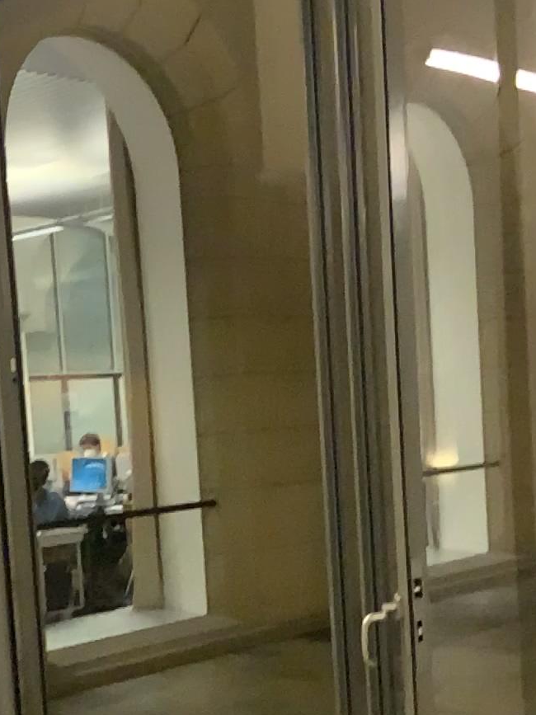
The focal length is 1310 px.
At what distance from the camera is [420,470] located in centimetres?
309

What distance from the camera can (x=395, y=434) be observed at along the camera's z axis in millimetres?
3036

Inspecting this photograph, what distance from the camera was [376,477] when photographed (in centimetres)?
307

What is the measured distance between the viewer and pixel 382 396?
119 inches

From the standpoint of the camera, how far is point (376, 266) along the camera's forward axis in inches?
120

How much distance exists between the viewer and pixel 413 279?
3037 millimetres
